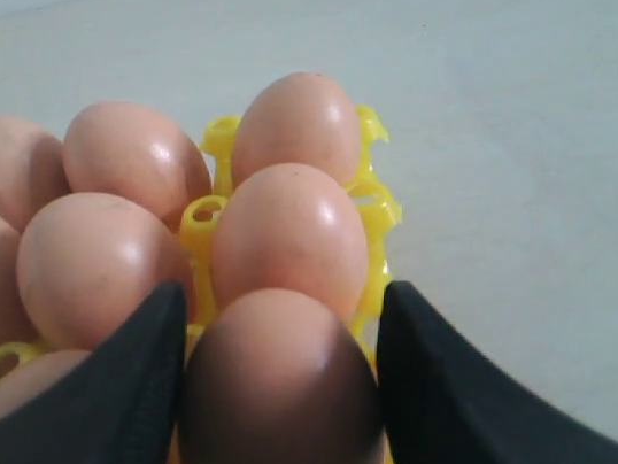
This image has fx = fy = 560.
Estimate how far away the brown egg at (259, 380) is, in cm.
8.0
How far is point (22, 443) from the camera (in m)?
0.061
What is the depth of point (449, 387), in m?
0.075
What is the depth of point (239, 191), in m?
0.152
